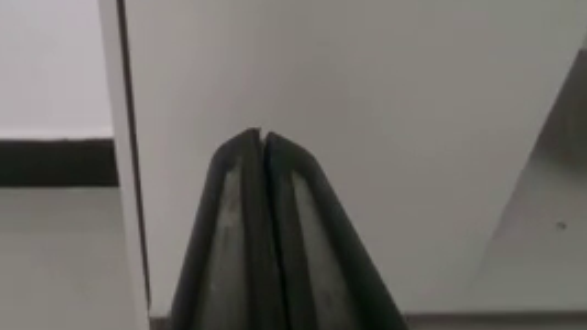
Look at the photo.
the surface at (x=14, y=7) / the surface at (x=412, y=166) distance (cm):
41.0
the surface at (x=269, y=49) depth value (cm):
37.9
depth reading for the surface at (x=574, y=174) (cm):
70.4
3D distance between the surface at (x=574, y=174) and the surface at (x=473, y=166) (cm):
28.0
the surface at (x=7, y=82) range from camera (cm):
70.7
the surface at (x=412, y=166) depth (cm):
45.8
